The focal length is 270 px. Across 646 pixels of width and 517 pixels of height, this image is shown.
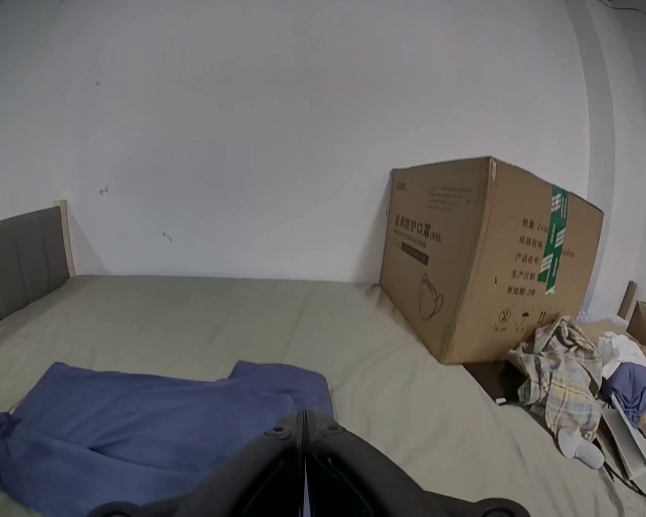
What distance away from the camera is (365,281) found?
3.792ft

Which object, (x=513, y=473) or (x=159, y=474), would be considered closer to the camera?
(x=159, y=474)

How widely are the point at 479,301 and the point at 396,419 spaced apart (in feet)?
1.09

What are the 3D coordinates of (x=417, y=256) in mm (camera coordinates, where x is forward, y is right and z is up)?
(803, 292, 12)

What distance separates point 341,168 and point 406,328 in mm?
645

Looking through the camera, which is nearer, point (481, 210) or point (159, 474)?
point (159, 474)

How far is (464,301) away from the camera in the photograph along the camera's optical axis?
0.55 meters

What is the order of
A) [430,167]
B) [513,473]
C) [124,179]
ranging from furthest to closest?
[124,179], [430,167], [513,473]

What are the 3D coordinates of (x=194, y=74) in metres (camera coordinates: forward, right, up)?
(0.859, -0.501, 0.773)

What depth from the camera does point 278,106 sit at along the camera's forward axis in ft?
3.08

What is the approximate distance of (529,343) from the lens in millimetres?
584

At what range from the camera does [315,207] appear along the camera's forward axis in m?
1.06

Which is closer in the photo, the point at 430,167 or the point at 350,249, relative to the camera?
the point at 430,167

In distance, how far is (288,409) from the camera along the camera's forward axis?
1.292ft

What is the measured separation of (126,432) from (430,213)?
2.841ft

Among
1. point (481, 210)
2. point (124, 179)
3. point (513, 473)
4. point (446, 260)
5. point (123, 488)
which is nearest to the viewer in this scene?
point (123, 488)

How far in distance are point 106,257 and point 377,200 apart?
1246 millimetres

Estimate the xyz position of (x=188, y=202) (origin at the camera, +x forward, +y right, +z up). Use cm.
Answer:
(99.3, -53.9, 24.2)

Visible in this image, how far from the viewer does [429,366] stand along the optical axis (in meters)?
0.57

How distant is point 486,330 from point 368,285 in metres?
0.58

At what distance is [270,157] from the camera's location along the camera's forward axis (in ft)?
3.24

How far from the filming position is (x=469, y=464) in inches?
11.79

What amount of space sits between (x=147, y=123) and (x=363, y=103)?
0.88 m
